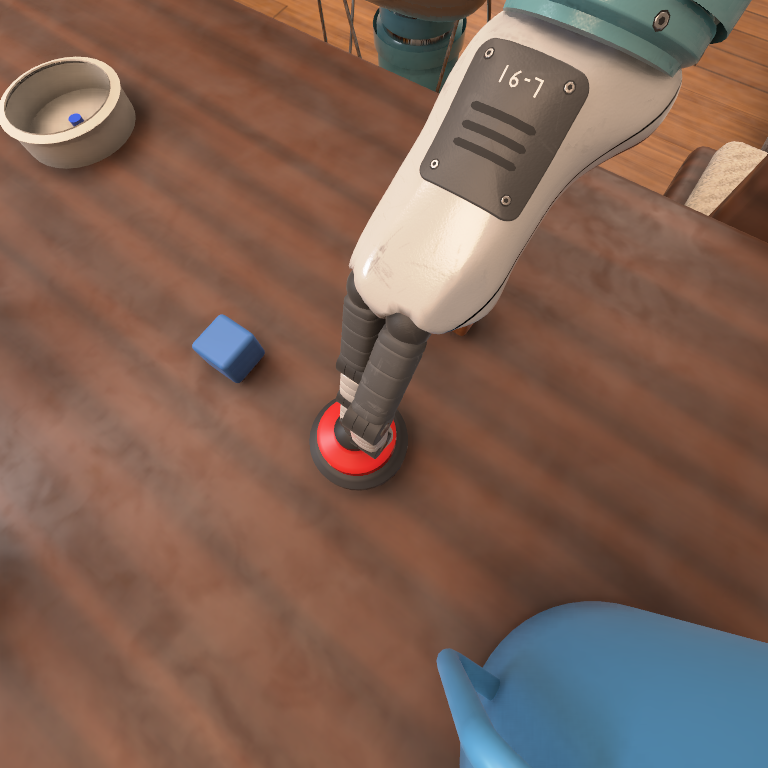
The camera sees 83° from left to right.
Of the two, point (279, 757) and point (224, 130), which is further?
point (224, 130)

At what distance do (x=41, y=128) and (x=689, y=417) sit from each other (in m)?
0.638

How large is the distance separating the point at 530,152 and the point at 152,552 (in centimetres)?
31.8

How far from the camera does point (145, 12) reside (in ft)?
1.608

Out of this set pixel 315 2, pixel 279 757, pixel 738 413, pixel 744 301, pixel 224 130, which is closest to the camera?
pixel 279 757

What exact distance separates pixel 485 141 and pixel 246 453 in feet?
0.851

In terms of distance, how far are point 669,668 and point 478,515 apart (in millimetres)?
153

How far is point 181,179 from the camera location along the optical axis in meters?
0.404

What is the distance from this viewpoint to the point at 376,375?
0.523ft

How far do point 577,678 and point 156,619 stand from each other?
25.1cm

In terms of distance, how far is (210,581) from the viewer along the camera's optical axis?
11.22 inches

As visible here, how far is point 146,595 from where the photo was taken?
0.283m

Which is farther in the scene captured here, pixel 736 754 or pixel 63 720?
pixel 63 720

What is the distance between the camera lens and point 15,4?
0.503 metres

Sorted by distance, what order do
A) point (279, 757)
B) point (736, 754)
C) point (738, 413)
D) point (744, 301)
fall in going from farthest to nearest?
point (744, 301)
point (738, 413)
point (279, 757)
point (736, 754)

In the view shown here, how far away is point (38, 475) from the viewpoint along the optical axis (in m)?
0.313

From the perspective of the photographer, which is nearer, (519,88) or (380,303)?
(519,88)

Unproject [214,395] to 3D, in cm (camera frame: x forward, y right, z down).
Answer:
(32.9, -13.0, 0.9)

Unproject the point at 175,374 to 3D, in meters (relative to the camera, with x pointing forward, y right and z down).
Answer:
(0.336, -0.163, -0.007)

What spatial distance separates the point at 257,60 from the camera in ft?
1.498

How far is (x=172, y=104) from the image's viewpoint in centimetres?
43.8

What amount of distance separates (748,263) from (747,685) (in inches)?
14.08

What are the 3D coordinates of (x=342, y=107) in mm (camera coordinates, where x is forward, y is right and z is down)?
(429, -41, -276)
